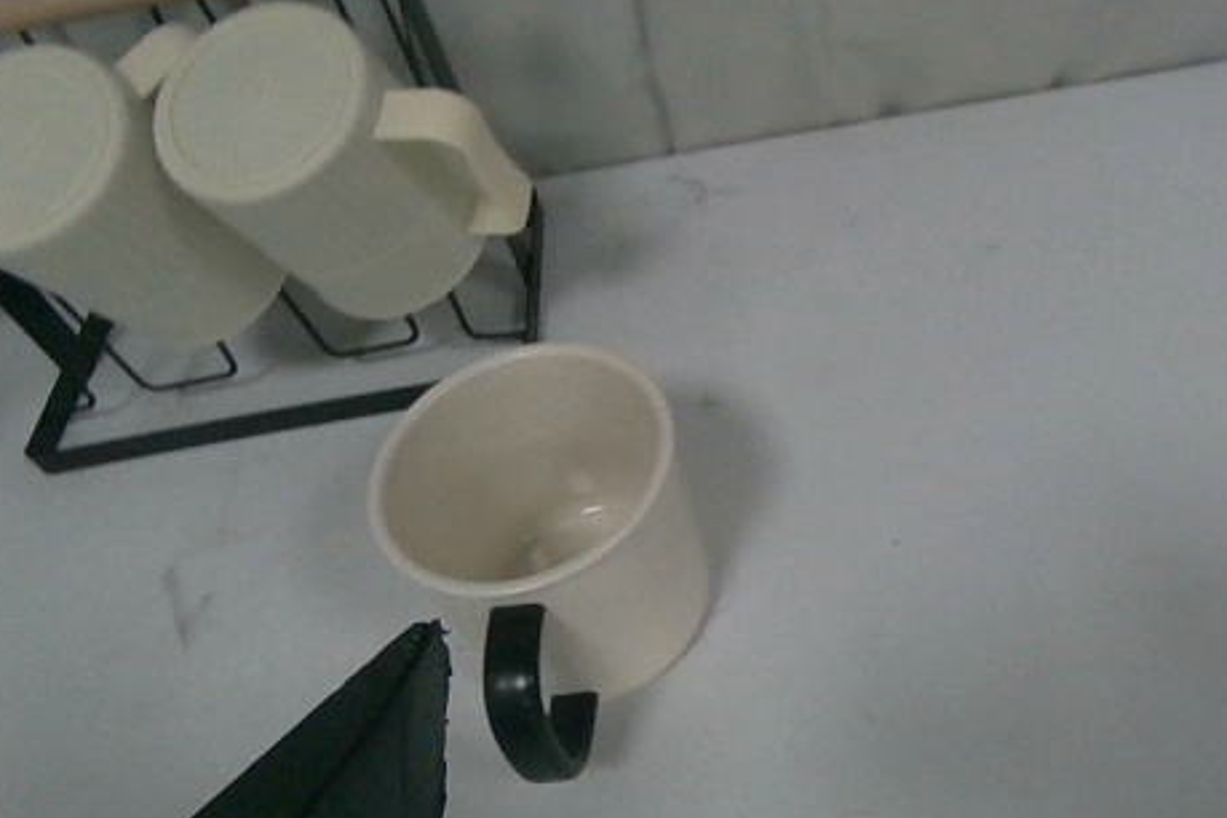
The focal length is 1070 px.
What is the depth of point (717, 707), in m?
0.353
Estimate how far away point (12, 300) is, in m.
0.456
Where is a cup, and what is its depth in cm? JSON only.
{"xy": [527, 495], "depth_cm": 39.8}
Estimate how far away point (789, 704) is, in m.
0.350
